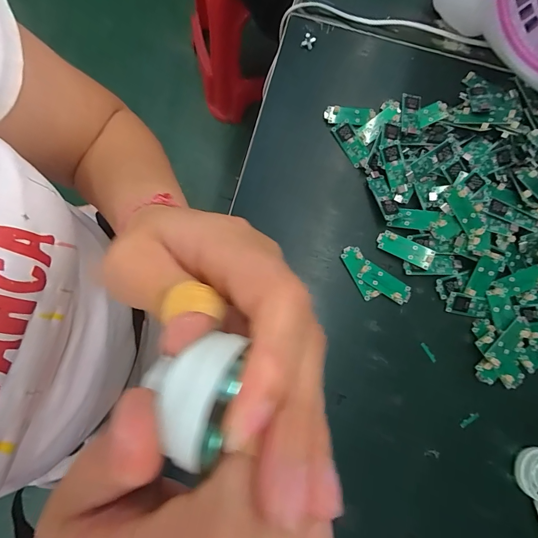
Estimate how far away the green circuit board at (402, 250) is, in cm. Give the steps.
Edge pixels: (377, 236), (432, 262)
True size ≈ 5.6 cm
Apparent size = √((432 − 377)² + (262 − 236)²) = 61 px
Focal length ≈ 340 px
Depth = focal length × true size / apparent size = 340 × 5.6 / 61 = 31.2 cm
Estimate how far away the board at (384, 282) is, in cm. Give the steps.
Edge pixels: (360, 269), (408, 300)
True size ≈ 5.2 cm
Apparent size = √((408 − 360)² + (300 − 269)²) = 57 px
Depth = focal length × true size / apparent size = 340 × 5.2 / 57 = 31.0 cm
